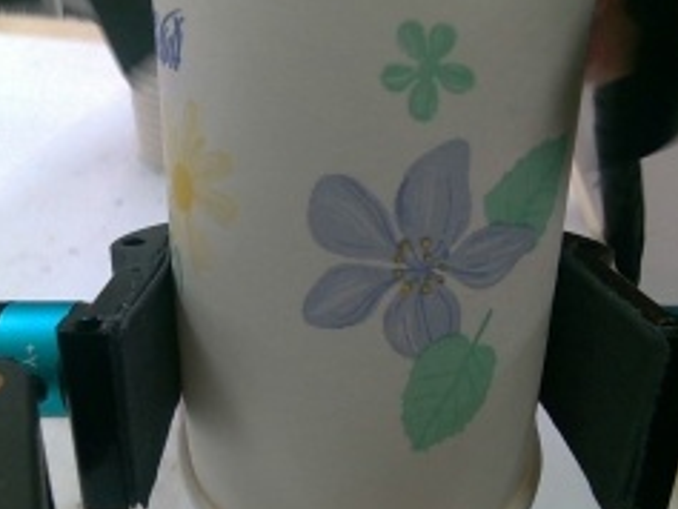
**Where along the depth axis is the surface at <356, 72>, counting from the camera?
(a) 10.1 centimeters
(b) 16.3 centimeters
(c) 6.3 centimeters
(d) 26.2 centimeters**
(c) 6.3 centimeters

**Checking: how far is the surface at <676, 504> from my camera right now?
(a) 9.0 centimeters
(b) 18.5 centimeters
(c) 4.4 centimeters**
(b) 18.5 centimeters

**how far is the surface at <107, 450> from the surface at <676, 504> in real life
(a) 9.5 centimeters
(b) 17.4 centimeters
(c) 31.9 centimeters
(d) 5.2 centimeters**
(b) 17.4 centimeters

